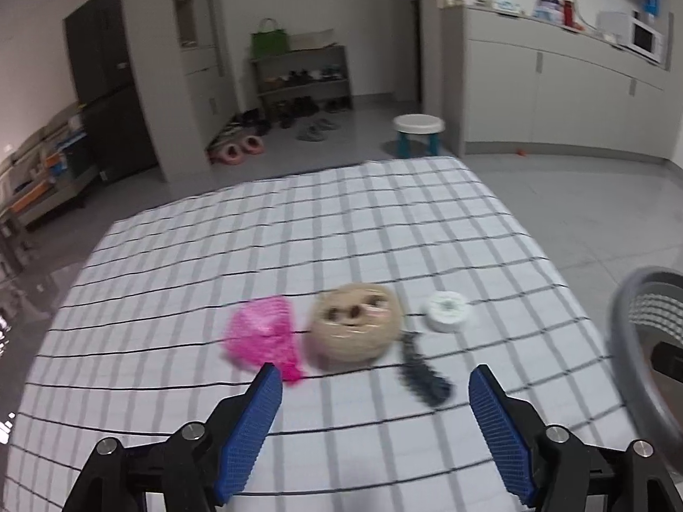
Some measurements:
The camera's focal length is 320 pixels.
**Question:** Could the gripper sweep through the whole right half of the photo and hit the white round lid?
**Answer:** yes

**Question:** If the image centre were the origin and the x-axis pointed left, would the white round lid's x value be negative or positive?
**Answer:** negative

